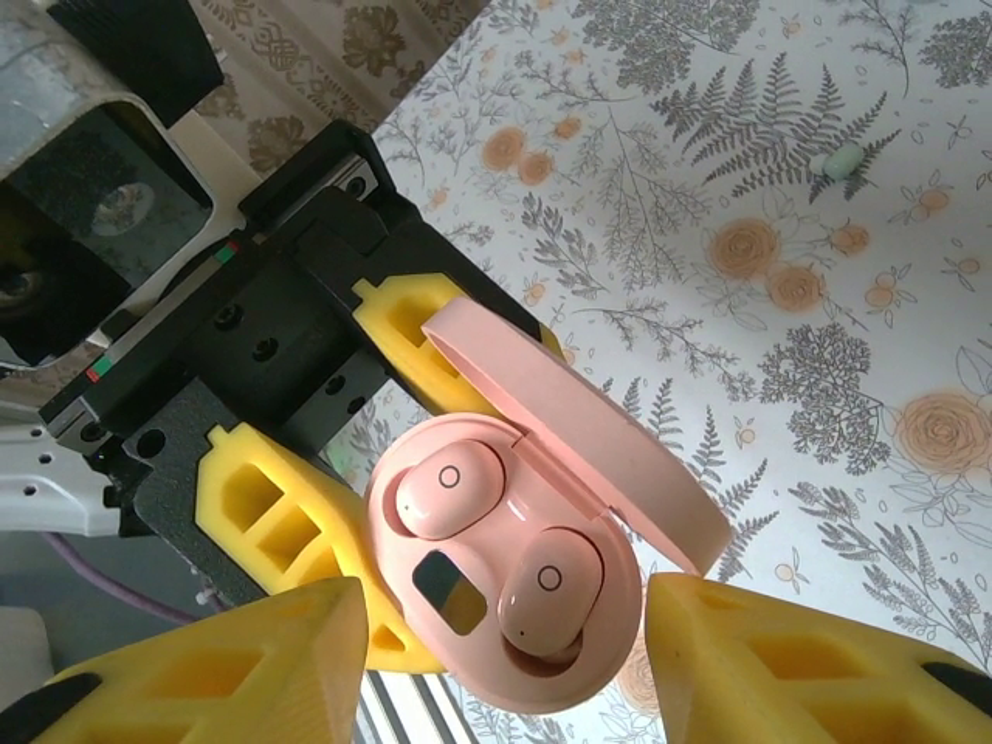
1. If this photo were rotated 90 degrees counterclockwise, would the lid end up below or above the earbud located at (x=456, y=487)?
Above.
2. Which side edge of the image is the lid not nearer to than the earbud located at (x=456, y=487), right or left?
Left.
